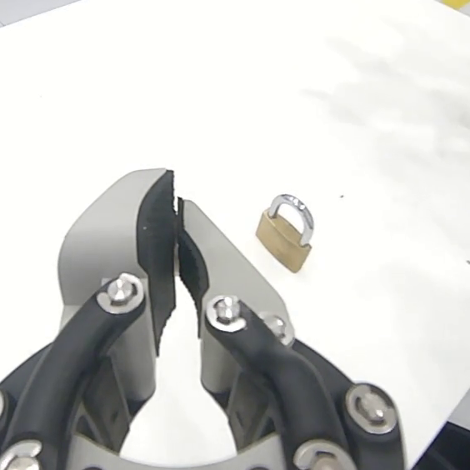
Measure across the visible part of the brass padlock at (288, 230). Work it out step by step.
Physical size ≈ 4.2 cm
Opposite edges: (264, 211), (311, 248)
Size in the image = √((311 − 264)² + (248 − 211)²) = 60 px
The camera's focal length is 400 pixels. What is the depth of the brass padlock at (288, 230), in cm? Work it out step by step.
Depth = focal length × physical size ÷ size in the image = 400 × 4.2 ÷ 60 = 28.0 cm
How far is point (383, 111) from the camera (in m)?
0.426
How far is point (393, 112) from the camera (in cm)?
42.4
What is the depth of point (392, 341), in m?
0.276
